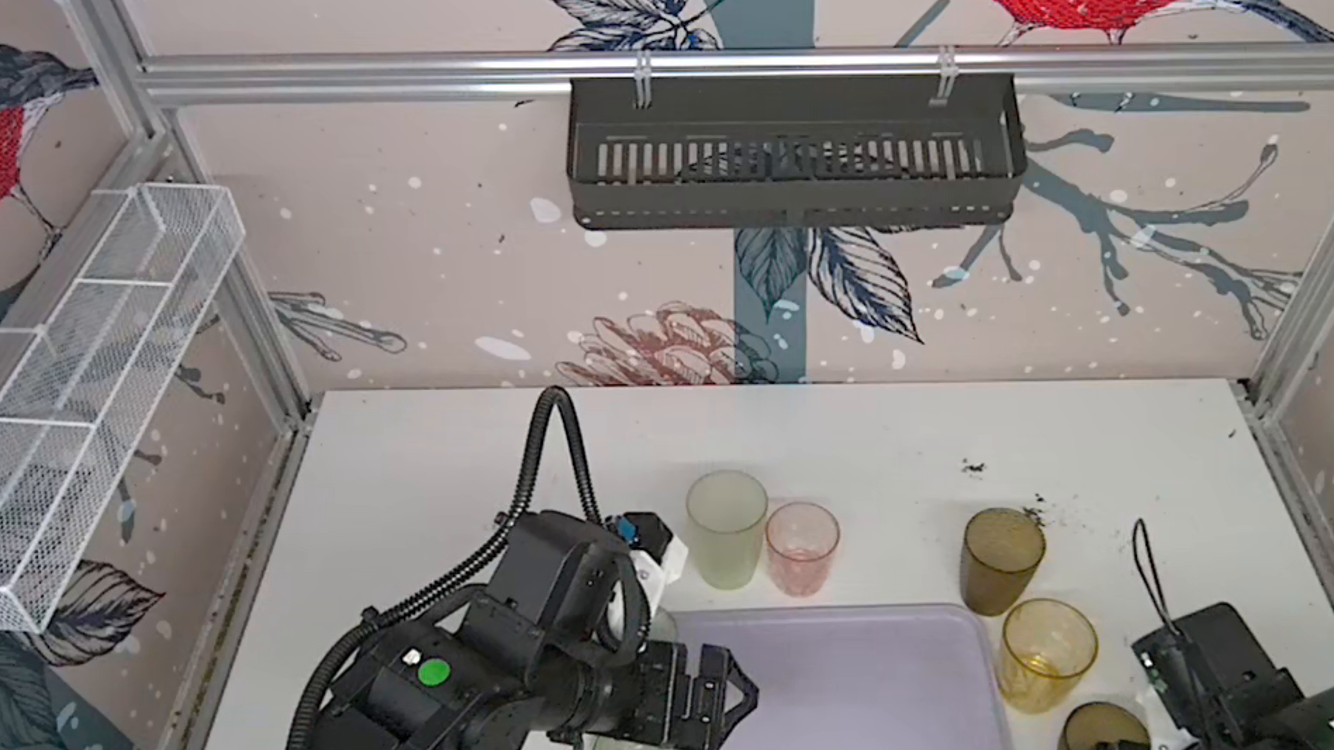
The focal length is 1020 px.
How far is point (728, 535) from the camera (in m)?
0.968
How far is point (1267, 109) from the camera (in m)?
0.997
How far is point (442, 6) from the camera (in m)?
0.910
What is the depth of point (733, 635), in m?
1.003
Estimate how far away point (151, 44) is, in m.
0.935
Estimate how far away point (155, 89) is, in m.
0.936
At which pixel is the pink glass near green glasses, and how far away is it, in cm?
(801, 538), 105.6 cm
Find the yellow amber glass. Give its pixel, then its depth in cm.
(1047, 645), 98.1 cm
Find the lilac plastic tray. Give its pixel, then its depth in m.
(861, 742), 0.943 m
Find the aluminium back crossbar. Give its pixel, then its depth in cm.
(172, 73), 96.4 cm
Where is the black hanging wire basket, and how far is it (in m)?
(645, 154), 0.952 m
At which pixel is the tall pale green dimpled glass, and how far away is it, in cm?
(725, 510), 98.6 cm
